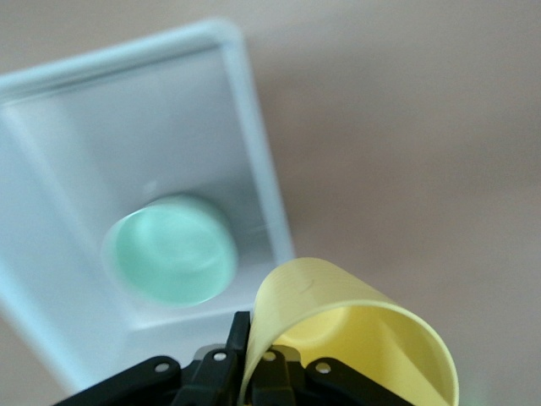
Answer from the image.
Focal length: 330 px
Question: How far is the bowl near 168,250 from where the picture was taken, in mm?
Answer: 370

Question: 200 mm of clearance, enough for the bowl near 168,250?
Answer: Yes

